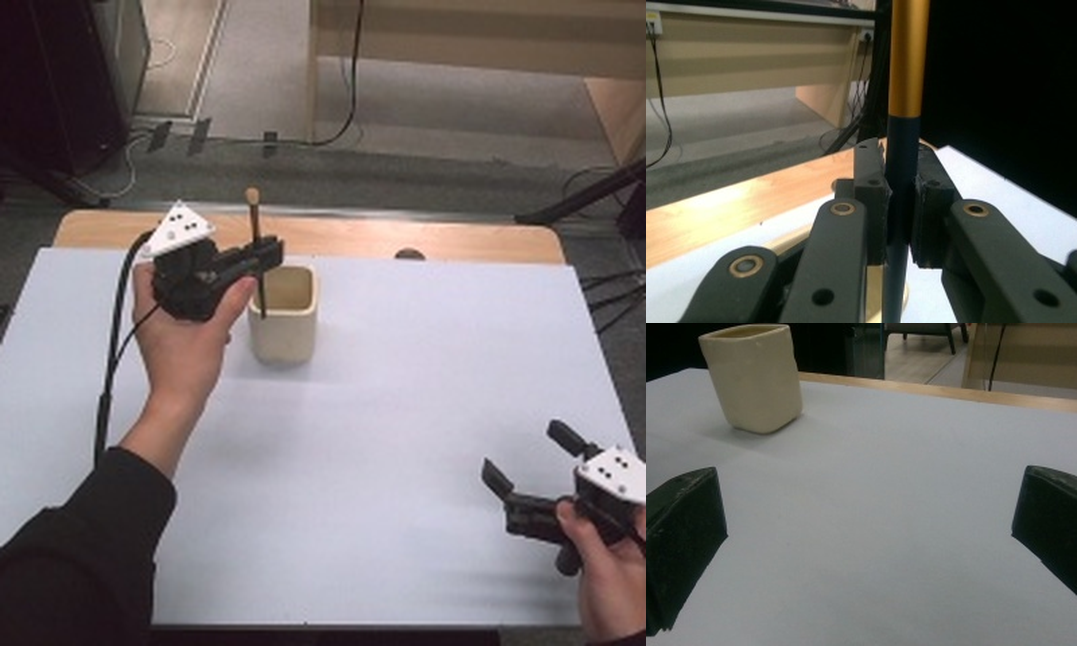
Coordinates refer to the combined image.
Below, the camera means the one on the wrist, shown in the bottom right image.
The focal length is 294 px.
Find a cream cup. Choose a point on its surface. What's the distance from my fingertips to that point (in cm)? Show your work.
Where the fingertips would meet: at (870, 501), depth ~ 11.2 cm
Cream cup: at (752, 377), depth ~ 30.6 cm
Forward = object depth - fingertip depth = 30.6 - 11.2 = 19.4 cm
Right of the fingertips ~ -10.8 cm
Down from the fingertips ~ -11.9 cm
Straight-line distance = sqrt(forward**2 + right**2 + down**2) = sqrt(19.4**2 + (-10.8)**2 + (-11.9)**2) = 25.2 cm
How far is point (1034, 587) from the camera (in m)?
0.169
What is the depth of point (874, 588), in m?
0.178
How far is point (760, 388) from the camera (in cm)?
31.6
